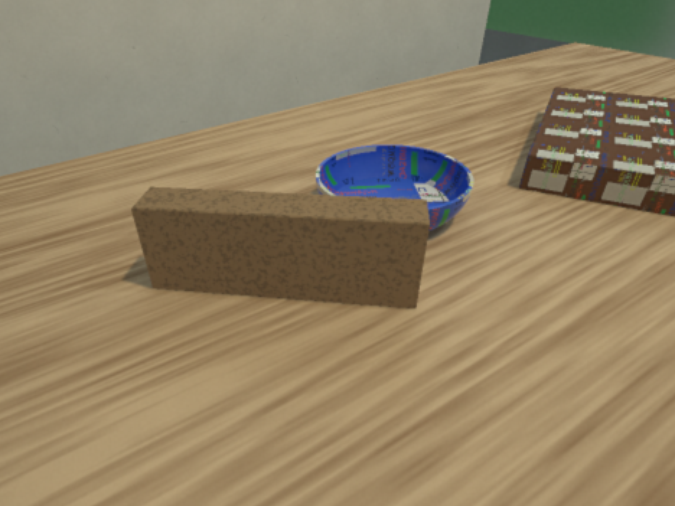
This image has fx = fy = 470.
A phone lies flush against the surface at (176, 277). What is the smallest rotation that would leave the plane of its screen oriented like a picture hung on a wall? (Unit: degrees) about 0°
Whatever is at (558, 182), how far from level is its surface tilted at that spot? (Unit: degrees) about 90°
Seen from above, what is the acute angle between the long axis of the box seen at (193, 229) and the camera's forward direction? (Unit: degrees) about 86°
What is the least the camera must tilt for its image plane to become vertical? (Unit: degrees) about 34°
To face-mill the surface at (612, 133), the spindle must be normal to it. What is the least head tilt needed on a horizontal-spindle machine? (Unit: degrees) about 90°
